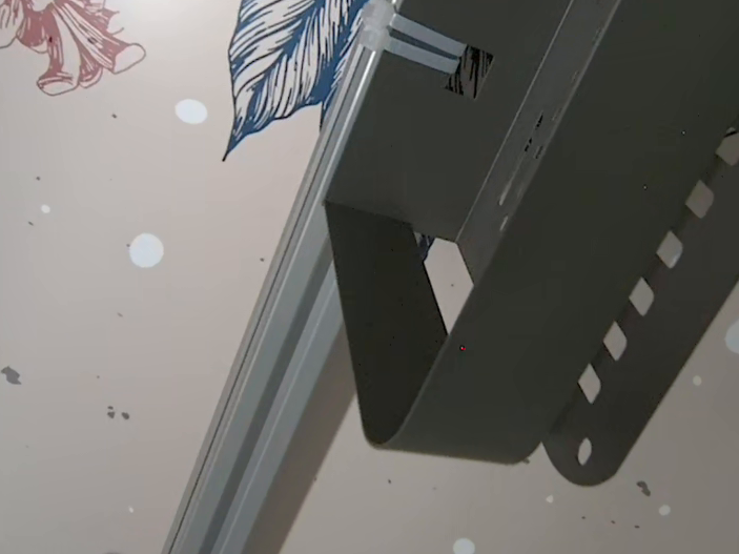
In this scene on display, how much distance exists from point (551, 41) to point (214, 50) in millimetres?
147

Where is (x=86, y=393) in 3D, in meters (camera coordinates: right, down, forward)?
(-0.139, 0.052, 0.395)

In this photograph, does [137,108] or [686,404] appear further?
[686,404]

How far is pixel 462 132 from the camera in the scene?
25.5 cm

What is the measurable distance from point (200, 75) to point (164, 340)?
0.129 meters

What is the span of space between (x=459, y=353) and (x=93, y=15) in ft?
0.782

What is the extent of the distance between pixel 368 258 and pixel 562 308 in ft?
0.351

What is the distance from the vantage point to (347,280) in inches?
9.03

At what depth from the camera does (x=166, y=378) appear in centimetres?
38.7

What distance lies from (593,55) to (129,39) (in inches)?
9.72

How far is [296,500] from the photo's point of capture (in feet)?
1.355

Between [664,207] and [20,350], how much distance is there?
13.53 inches

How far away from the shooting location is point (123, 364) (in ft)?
1.262

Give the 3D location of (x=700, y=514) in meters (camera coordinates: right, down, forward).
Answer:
(0.185, 0.122, 0.390)

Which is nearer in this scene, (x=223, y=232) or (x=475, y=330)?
(x=475, y=330)

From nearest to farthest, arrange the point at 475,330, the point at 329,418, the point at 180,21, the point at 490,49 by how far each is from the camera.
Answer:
the point at 475,330 → the point at 490,49 → the point at 180,21 → the point at 329,418

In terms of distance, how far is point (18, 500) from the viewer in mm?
430

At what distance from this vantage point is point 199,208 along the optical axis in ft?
1.124

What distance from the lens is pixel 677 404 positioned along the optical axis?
36.0 centimetres

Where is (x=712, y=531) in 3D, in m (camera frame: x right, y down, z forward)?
(0.194, 0.132, 0.394)

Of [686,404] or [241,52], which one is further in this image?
[686,404]

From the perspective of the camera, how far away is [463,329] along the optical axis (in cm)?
14.6

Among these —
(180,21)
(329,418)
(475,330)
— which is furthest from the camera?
(329,418)
